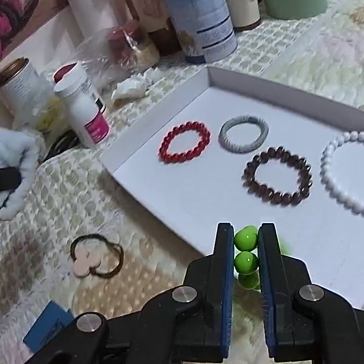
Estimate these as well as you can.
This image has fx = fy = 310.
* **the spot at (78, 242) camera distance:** 359 millimetres
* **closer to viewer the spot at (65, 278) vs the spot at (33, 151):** The spot at (33, 151)
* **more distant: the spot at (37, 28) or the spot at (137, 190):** The spot at (37, 28)
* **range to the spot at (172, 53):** 570 millimetres
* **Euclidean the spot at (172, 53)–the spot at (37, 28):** 283 millimetres
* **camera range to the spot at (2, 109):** 520 millimetres
